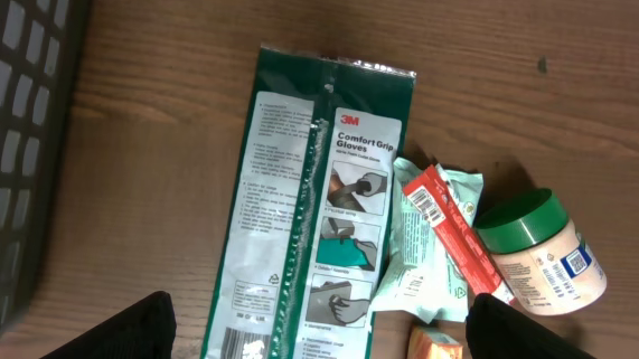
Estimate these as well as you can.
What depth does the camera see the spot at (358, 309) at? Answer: Around 0.298 meters
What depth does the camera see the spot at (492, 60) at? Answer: Around 0.345 meters
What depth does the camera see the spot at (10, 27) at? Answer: Around 0.210 meters
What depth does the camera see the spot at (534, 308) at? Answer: Around 0.282 meters
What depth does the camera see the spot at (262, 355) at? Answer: Around 0.285 meters
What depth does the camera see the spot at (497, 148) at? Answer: Around 0.338 meters
